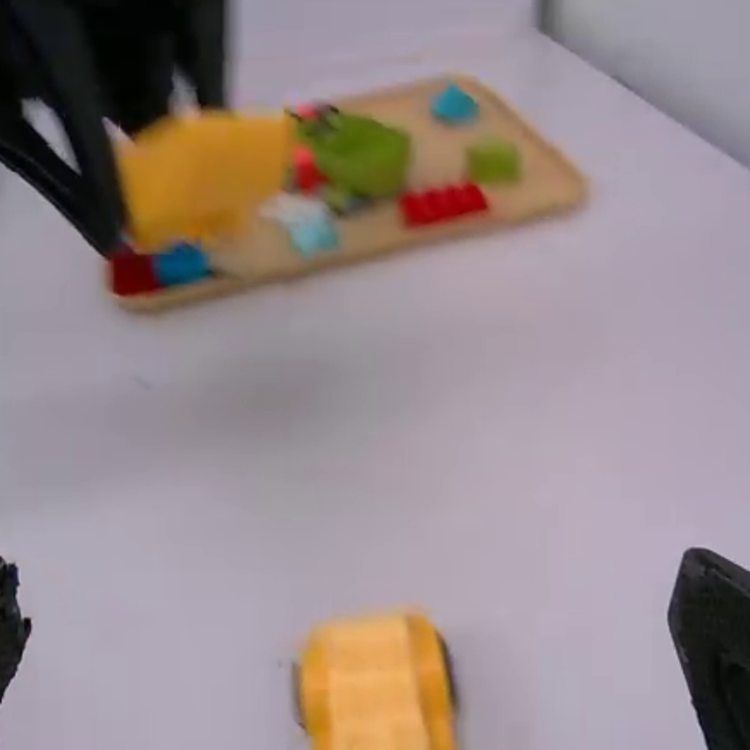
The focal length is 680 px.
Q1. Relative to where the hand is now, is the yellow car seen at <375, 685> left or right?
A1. right

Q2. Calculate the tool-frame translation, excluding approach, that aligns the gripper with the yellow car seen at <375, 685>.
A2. 11 mm to the right, then 142 mm down

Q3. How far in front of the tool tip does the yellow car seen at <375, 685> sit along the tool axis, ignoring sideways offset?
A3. 93 mm

